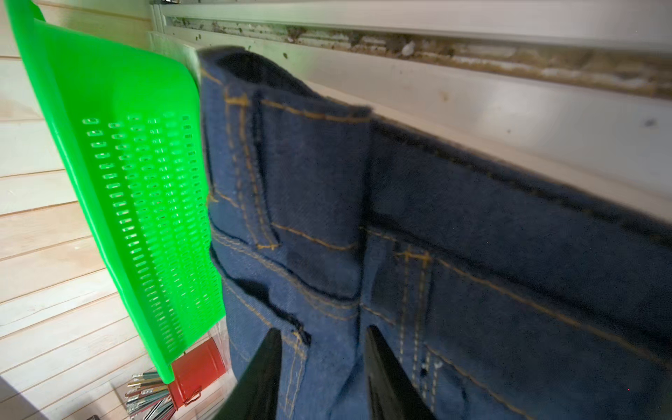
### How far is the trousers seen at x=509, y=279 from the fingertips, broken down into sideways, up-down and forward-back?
5.7 centimetres right / 3.8 centimetres up / 0.9 centimetres back

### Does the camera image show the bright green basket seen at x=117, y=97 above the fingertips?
yes

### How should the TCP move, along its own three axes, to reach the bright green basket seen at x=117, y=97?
13.8 centimetres left / 7.7 centimetres up / 11.8 centimetres forward

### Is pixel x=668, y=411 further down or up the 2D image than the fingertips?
down

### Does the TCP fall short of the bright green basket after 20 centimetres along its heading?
no

